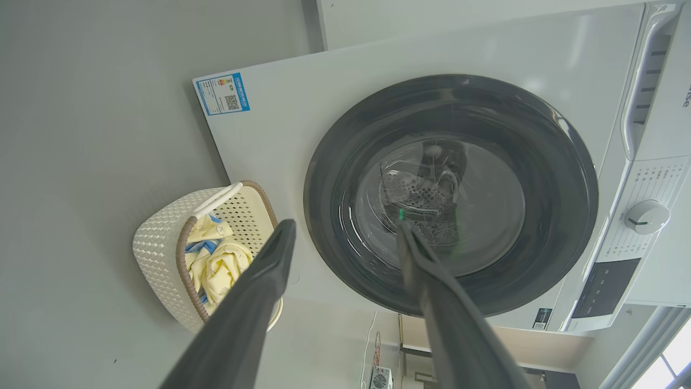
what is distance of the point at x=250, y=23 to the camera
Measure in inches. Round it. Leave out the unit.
27

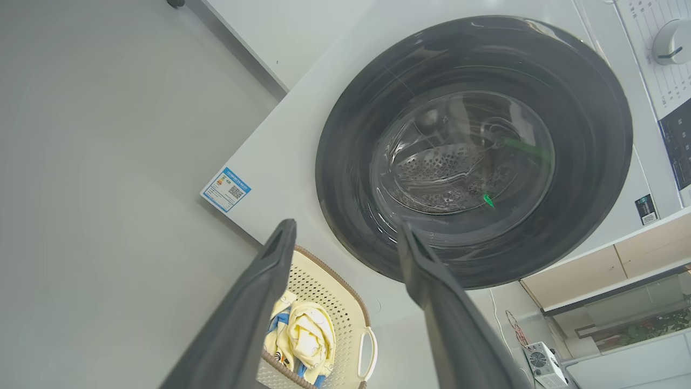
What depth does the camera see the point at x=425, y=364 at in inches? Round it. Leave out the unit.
35

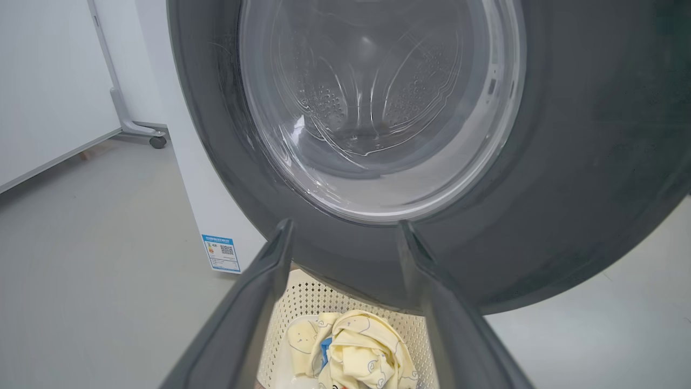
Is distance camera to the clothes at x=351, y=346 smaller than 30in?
yes

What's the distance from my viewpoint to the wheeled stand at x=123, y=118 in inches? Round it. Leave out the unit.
42

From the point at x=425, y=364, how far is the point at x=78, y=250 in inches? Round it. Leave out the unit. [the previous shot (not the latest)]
39

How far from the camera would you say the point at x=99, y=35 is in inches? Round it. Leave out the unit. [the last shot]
35

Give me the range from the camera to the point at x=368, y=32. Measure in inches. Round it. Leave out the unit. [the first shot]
32

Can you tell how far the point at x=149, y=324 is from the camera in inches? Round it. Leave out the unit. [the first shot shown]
17

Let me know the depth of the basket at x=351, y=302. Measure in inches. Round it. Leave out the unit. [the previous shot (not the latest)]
23

